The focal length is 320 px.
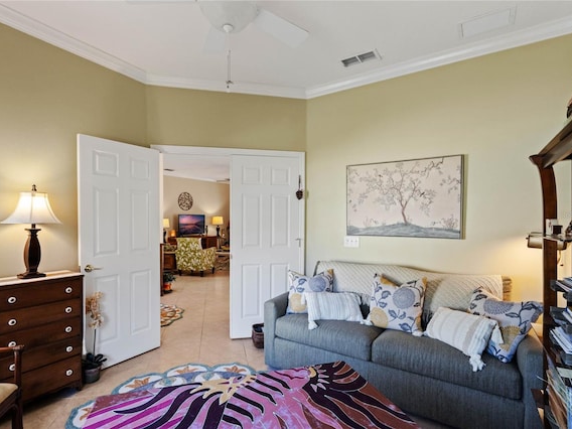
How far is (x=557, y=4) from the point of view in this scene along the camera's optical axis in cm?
231

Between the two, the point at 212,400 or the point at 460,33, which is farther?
the point at 460,33

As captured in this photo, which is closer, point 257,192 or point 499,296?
point 499,296

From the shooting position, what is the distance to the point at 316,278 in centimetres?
309

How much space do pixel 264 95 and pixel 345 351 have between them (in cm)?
286

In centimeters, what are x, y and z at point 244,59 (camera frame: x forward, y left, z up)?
(304, 41, 149)

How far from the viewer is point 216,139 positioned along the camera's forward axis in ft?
11.9

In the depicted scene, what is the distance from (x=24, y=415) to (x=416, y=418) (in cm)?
274

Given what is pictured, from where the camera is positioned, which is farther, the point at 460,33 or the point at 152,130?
the point at 152,130

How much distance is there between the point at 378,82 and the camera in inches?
133

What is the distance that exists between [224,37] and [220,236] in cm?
884

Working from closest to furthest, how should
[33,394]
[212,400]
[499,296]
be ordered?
[212,400]
[33,394]
[499,296]

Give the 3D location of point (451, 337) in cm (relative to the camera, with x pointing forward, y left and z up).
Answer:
(224, -114, -85)

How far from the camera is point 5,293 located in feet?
6.72

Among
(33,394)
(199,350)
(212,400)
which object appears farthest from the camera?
(199,350)

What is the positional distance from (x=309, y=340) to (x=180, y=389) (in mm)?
1264

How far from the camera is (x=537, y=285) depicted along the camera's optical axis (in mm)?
2655

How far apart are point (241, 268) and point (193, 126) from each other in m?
1.70

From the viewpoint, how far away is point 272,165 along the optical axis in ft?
12.3

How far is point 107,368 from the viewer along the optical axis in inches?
112

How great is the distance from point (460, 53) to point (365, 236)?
1896 millimetres

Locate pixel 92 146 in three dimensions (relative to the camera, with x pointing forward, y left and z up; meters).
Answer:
(2.75, 1.73, 0.60)

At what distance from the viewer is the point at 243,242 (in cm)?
364
